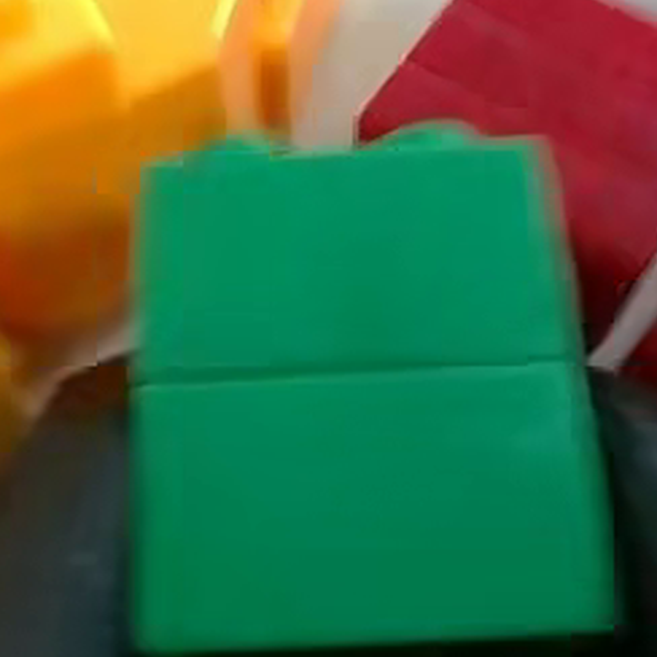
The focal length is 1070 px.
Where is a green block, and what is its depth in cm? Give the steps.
Location: (362, 461)
Edges: (129, 418), (589, 402)
Size in the image = √((589 - 129)² + (418 - 402)²) = 460 px
Real size ≈ 3.3 cm
Depth = focal length · real size / size in the image = 1070 · 3.3 / 460 = 7.7 cm
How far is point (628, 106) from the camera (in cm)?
9.5
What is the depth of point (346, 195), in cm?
8.7
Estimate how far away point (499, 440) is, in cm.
7.4
